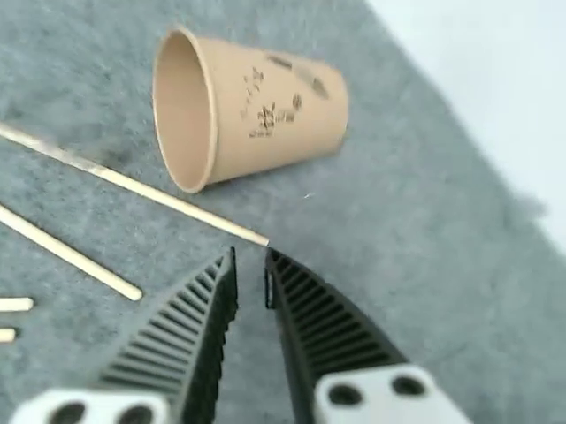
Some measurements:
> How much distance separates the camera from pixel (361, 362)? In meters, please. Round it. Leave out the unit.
0.09
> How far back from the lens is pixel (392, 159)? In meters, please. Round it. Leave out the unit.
0.28
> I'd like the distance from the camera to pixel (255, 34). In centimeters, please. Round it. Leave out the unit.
26
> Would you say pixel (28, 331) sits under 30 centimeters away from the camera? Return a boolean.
true
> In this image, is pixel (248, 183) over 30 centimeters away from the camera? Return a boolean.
false
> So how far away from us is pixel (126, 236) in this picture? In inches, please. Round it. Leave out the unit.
8
